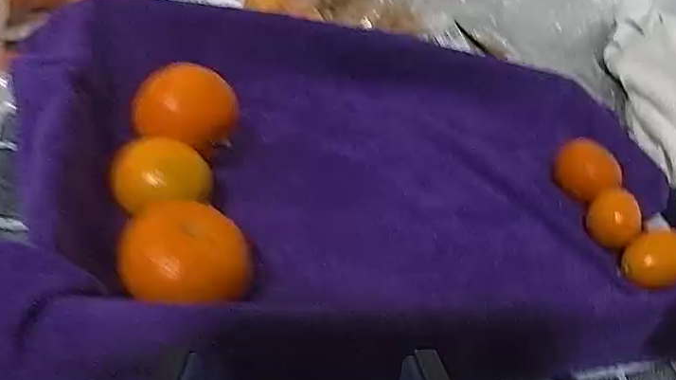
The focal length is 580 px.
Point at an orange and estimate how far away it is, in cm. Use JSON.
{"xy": [181, 248], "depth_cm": 16.8}
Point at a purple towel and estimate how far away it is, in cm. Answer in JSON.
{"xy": [402, 214], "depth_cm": 25.7}
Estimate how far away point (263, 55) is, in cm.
30.9
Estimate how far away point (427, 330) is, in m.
0.167
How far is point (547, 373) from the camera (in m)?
0.204
